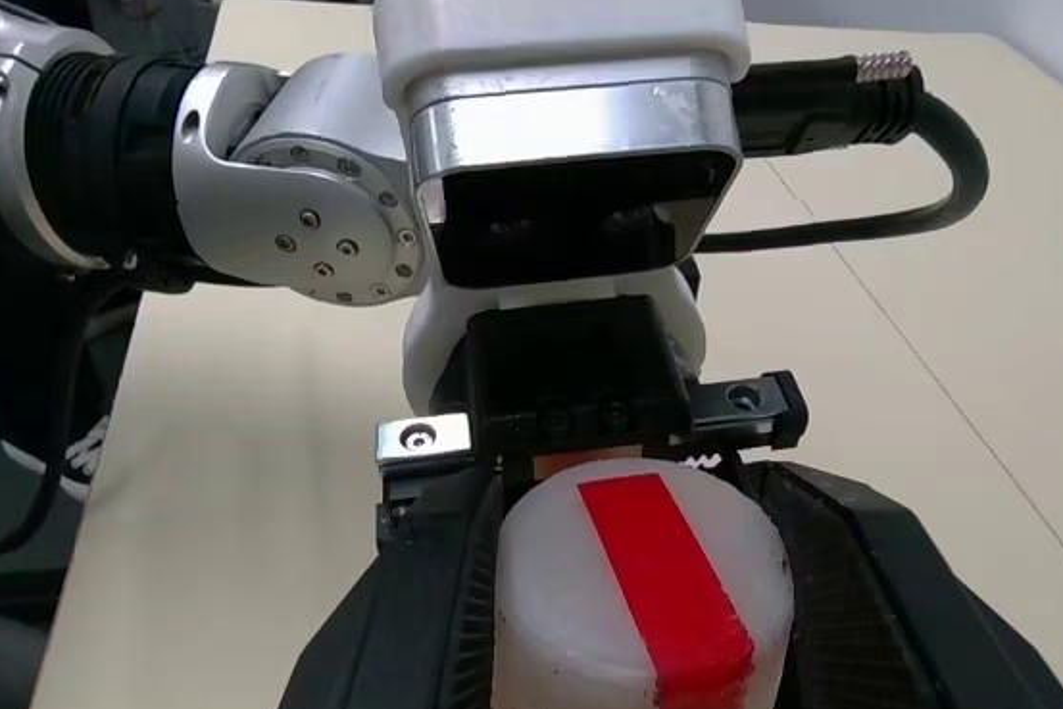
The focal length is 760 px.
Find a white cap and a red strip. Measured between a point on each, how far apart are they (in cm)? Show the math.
White cap: at (646, 588), depth ≈ 8.4 cm
Red strip: at (696, 640), depth ≈ 7.9 cm
Difference across the image ≈ 0.6 cm
Depth difference = 8.4 - 7.9 = 0.5 cm
Distance = √(difference across the image² + depth difference²) = √(0.6² + 0.5²) = 0.8 cm
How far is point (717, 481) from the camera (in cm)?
9.8
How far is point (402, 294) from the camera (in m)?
0.223
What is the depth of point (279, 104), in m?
0.205
